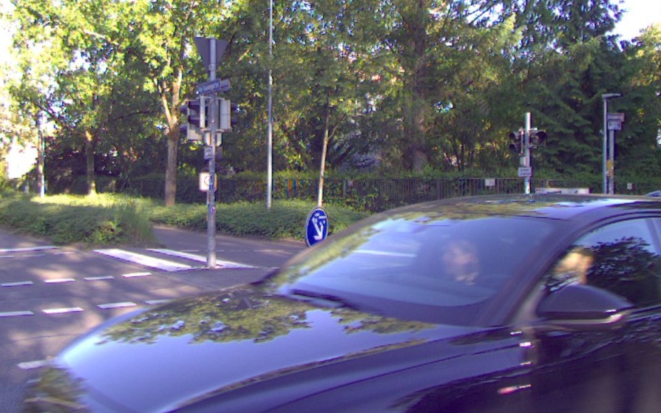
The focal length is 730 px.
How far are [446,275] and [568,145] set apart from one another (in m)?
27.4

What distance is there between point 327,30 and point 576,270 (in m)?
19.9

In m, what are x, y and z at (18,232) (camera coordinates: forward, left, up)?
(19.70, 8.81, -0.71)

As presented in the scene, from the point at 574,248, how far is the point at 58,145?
5610 centimetres

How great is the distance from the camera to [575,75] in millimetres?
30653

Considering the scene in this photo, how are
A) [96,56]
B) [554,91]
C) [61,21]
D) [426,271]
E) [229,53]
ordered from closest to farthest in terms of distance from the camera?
[426,271]
[61,21]
[554,91]
[229,53]
[96,56]

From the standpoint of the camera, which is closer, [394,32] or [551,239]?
[551,239]

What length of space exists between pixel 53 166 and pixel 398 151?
30938mm

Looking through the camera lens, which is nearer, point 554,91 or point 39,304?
point 39,304

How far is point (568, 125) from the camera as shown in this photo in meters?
29.5

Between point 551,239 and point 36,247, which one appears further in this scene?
point 36,247

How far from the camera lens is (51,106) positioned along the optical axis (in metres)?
48.3

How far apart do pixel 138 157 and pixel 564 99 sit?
26.2 m

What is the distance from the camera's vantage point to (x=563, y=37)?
2633cm

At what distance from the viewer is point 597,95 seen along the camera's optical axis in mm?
29625

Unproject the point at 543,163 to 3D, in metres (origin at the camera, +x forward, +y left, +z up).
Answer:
(29.51, -8.09, 1.64)

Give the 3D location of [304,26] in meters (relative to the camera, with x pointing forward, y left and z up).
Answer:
(21.80, 0.81, 5.19)

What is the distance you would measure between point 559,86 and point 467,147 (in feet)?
75.7

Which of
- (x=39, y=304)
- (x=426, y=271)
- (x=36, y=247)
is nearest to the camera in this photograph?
(x=426, y=271)

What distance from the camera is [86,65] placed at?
42.3m

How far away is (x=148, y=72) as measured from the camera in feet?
98.5

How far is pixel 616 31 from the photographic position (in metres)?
32.3

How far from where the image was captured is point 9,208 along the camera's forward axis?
73.4ft
